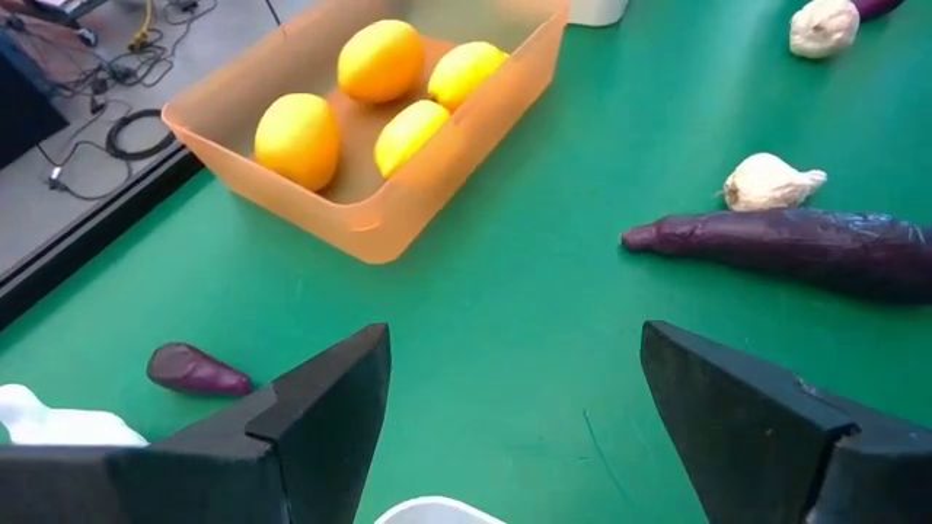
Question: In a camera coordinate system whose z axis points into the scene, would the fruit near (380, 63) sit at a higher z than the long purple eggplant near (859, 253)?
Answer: yes

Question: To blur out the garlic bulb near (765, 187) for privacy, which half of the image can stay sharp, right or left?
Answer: left

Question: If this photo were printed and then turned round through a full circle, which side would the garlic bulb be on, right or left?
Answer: right

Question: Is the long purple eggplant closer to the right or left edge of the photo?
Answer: right

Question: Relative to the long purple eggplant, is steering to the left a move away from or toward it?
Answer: away from

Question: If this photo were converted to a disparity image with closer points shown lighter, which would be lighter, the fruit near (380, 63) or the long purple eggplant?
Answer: the long purple eggplant

